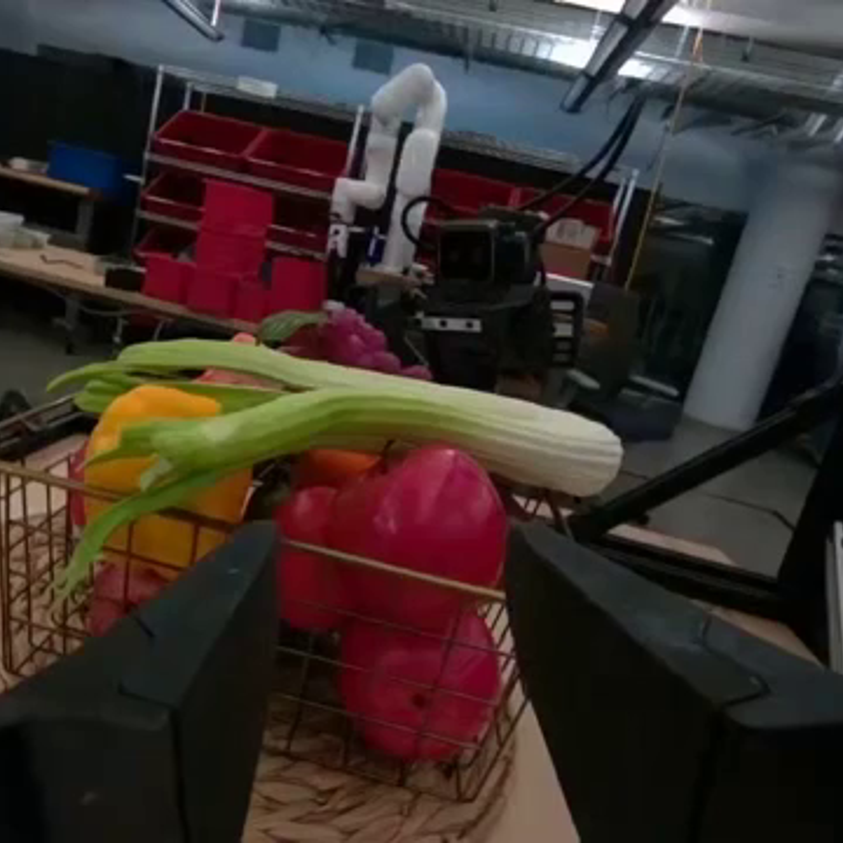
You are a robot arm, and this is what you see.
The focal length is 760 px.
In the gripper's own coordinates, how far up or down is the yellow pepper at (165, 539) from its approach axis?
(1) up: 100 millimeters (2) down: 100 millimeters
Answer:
(2) down: 100 millimeters
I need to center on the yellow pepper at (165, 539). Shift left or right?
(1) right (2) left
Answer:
(2) left
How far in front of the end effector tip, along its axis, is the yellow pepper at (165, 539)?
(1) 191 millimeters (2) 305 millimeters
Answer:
(1) 191 millimeters
